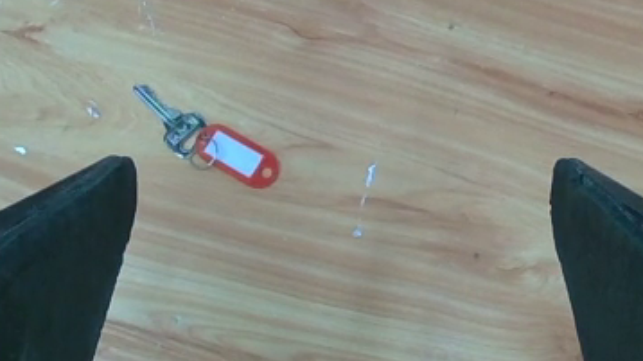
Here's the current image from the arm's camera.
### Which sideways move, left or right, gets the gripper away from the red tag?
right

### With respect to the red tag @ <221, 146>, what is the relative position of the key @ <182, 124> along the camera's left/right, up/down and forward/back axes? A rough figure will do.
left by 2cm; up by 1cm; forward by 0cm

